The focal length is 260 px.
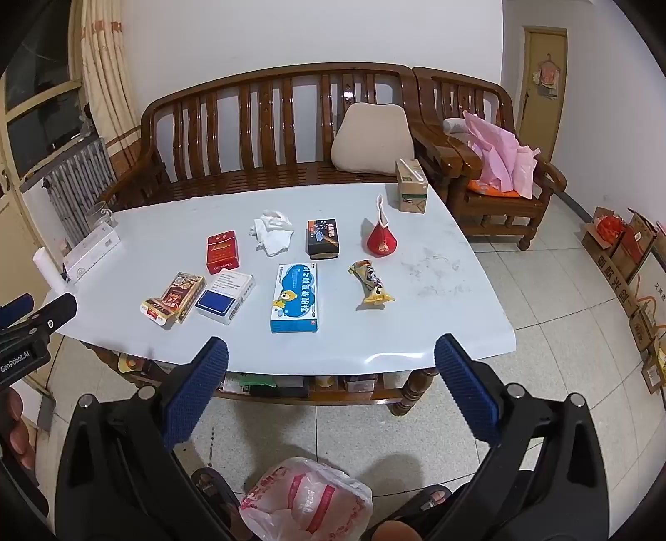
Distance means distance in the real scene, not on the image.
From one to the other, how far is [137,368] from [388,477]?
788 millimetres

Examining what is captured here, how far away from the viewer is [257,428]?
660 mm

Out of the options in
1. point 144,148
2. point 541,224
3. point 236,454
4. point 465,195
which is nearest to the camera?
point 236,454

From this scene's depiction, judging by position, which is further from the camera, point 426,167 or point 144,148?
point 144,148

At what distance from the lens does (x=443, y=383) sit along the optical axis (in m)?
0.741

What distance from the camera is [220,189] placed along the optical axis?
1.216 metres

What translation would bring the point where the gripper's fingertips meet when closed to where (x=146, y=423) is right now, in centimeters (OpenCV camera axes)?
(-5.2, 0.6, -8.4)

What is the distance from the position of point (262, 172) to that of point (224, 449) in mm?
1311

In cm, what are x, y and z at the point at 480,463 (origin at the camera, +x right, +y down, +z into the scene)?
(45.3, 60.6, 51.6)

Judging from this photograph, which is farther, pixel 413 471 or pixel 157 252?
pixel 413 471

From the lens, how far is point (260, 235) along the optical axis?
17.74 inches

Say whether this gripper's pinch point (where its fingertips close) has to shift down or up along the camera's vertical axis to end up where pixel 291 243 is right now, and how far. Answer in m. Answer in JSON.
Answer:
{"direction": "up", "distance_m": 0.080}

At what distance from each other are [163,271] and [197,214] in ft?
0.674

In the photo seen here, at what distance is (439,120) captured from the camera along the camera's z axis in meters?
1.200

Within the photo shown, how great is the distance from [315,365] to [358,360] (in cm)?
5.3

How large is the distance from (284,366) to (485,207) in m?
1.095

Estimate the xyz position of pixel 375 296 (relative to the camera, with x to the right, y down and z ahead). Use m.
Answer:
(0.054, 0.037, 0.324)

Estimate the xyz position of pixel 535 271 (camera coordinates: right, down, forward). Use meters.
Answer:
(1.110, 0.021, 1.091)

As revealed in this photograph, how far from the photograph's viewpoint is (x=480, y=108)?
1.183 meters

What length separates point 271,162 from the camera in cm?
132.8

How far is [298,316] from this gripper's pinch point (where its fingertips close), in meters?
0.198

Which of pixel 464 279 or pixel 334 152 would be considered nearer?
pixel 464 279

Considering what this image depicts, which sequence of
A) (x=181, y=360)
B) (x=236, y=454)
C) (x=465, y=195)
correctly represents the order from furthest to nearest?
(x=465, y=195) → (x=236, y=454) → (x=181, y=360)

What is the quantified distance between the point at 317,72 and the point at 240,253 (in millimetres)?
1219

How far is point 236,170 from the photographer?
4.538ft

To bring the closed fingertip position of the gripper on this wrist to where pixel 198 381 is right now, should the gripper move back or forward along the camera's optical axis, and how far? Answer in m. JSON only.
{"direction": "back", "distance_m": 0.056}

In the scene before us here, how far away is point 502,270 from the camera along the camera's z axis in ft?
3.635
